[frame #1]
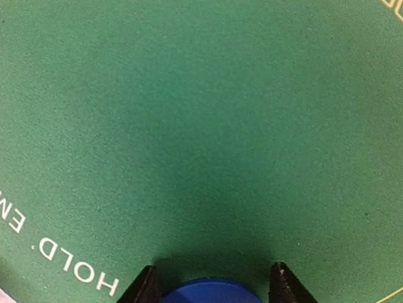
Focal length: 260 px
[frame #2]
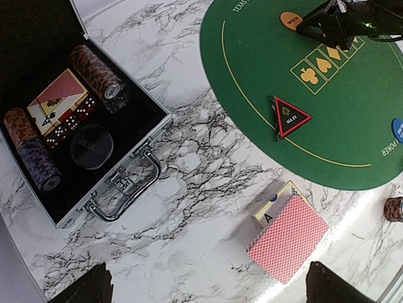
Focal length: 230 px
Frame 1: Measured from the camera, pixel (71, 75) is 9 centimetres away.
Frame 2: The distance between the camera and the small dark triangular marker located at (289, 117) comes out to 31 centimetres.
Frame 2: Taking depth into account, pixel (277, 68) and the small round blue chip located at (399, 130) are 26 centimetres apart.
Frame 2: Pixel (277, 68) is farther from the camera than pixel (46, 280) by 9 centimetres.
